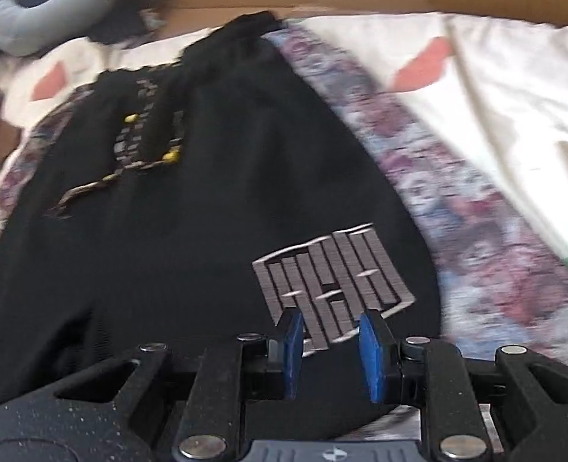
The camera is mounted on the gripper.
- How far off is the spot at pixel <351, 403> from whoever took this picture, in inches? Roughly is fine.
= 9
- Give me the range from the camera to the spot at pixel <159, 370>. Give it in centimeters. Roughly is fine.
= 9
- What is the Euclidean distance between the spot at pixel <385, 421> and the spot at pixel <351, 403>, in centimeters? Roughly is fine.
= 2
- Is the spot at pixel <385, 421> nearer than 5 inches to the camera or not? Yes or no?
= No
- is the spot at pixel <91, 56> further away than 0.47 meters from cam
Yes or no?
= Yes
